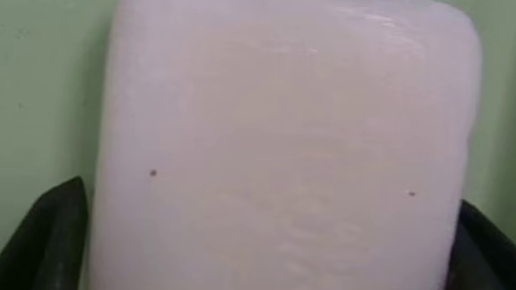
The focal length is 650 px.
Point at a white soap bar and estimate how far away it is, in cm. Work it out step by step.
Position in the image: (280, 233)
Edges: (91, 212), (449, 254)
Apparent size = sqrt((449 - 91)^2 + (254 - 212)^2) = 360 px
Physical size: about 5.9 cm
Depth = focal length * physical size / apparent size = 650 * 5.9 / 360 = 10.7 cm
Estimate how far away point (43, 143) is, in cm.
12.8
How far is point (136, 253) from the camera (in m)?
0.10
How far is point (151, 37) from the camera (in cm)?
10.0
